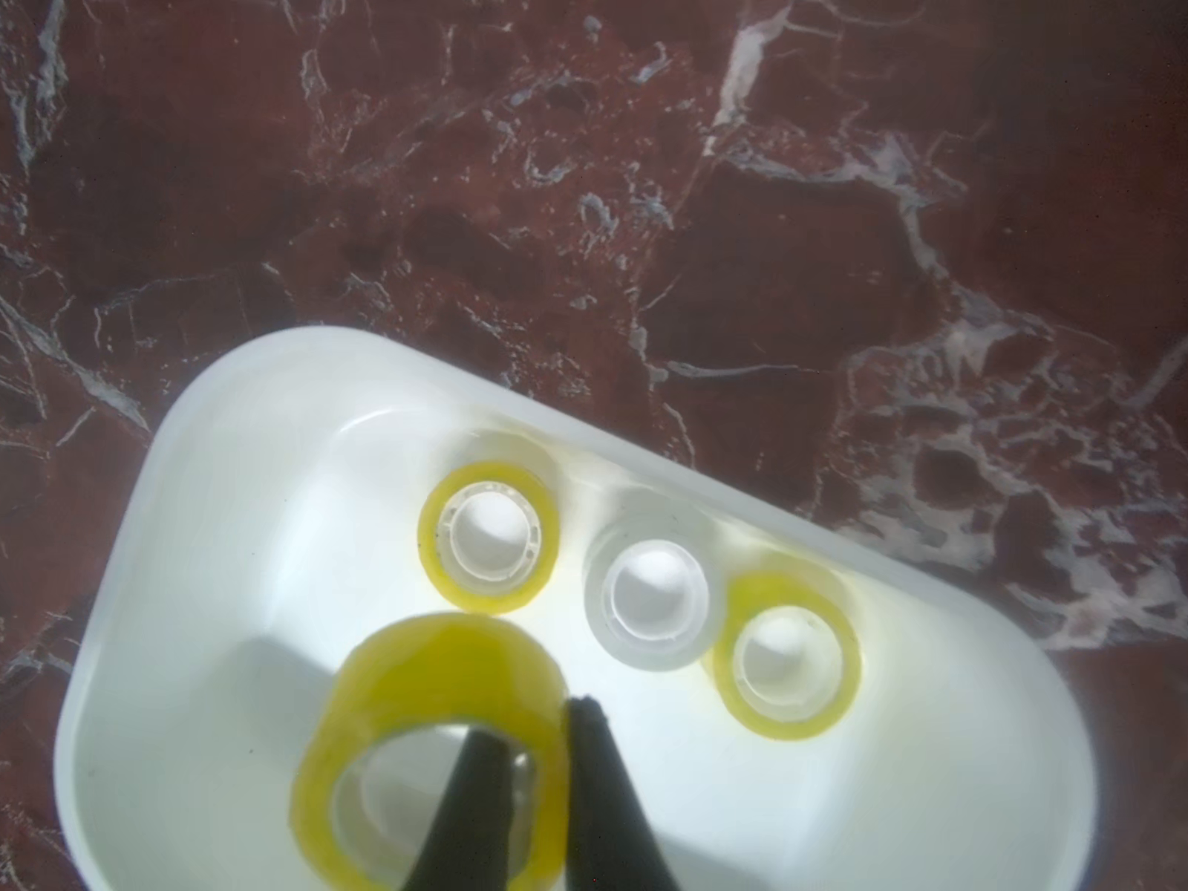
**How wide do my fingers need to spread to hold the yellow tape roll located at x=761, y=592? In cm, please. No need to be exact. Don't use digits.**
Five centimetres

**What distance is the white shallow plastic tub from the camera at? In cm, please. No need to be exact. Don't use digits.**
Nineteen centimetres

